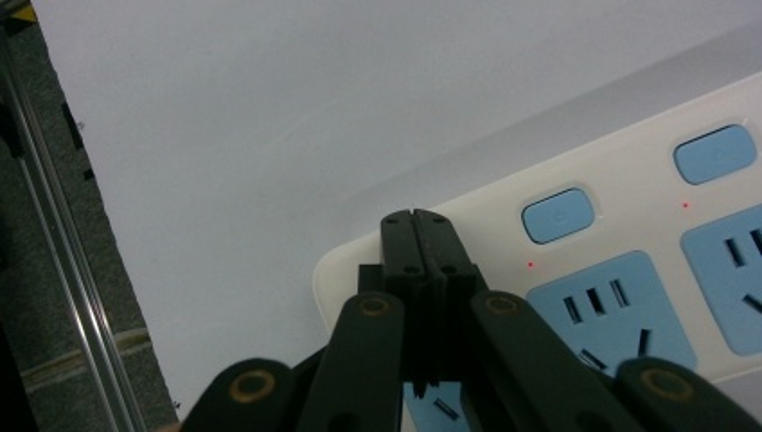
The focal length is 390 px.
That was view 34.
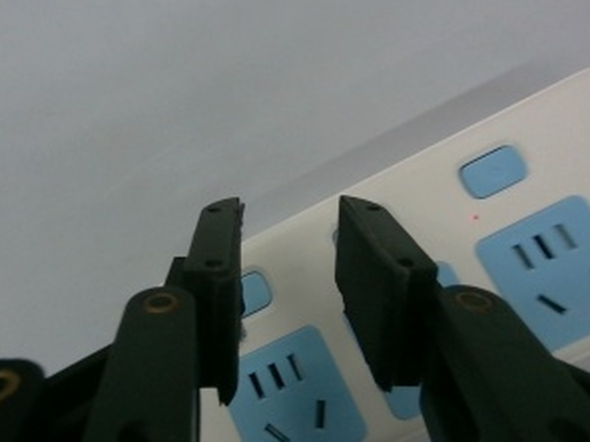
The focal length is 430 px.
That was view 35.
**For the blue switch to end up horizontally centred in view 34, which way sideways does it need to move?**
Left

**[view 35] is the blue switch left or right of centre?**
Right

